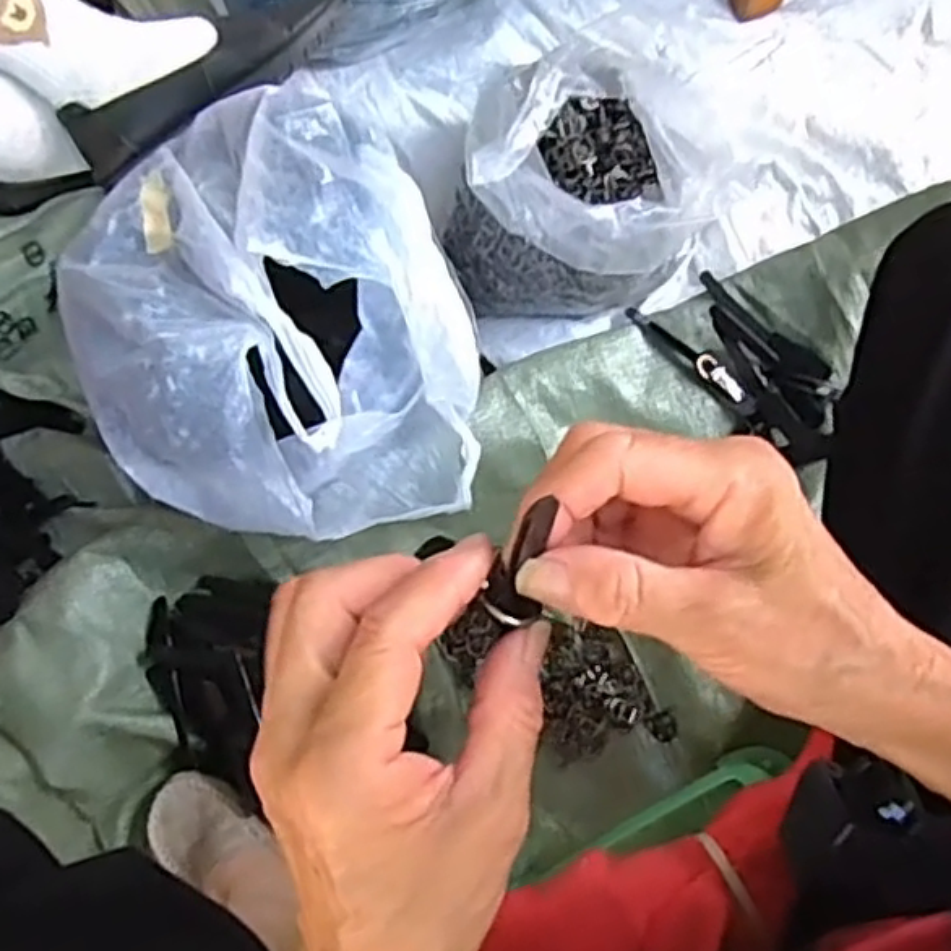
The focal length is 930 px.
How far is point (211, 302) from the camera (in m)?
0.594
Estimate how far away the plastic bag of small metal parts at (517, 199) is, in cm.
71.3
